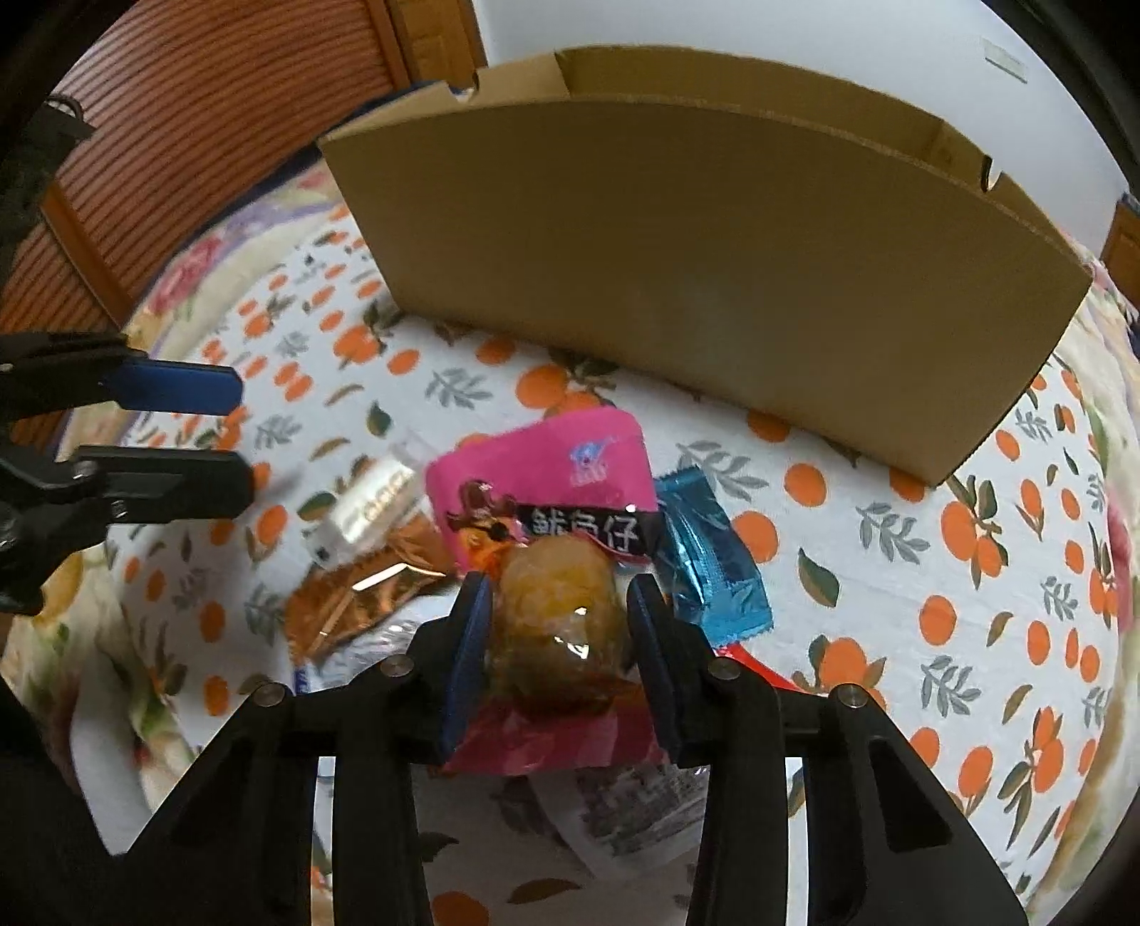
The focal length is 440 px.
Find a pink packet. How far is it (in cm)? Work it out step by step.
Position in the image: (563, 474)
Opposite edges: (436, 516), (651, 477)
Size in pixels = √((651 − 436)² + (516 − 477)²) = 219 px
Real size ≈ 7.0 cm
Depth = focal length × real size ÷ size in pixels = 440 × 7.0 ÷ 219 = 14.1 cm
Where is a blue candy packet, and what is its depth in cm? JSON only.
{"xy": [702, 560], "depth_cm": 12.8}
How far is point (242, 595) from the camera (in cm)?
16.1
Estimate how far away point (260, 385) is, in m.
0.24
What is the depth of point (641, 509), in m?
0.13
